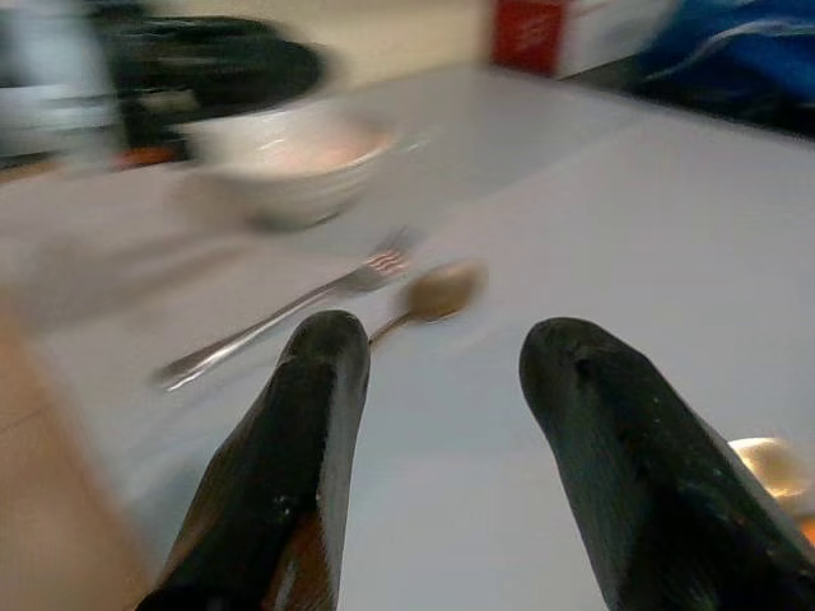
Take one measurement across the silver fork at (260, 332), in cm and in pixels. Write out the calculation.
True span ≈ 18.7 cm
Edge pixels: (165, 389), (409, 246)
Span in pixels = √((409 - 165)² + (389 - 246)²) = 283 px
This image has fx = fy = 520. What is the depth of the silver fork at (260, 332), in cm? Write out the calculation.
Depth = focal length · true span / span in pixels = 520 · 18.7 / 283 = 34.4 cm
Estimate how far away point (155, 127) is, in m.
0.21
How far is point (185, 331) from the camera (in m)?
0.32
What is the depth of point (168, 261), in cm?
37.7
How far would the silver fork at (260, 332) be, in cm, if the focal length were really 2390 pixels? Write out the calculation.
Depth = focal length · true span / span in pixels = 2390 · 18.7 / 283 = 157.9 cm
